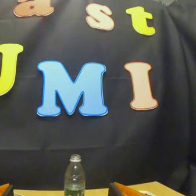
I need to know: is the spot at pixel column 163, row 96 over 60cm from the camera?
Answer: yes
